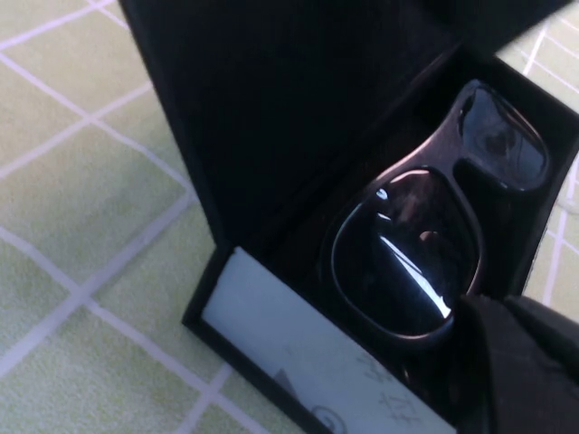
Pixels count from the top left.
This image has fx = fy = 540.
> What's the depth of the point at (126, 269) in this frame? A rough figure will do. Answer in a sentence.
It's about 6 in away.
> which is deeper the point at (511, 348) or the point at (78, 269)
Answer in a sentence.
The point at (78, 269), it's more distant.
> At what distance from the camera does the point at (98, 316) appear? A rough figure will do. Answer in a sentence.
The camera is 5 in from the point at (98, 316).
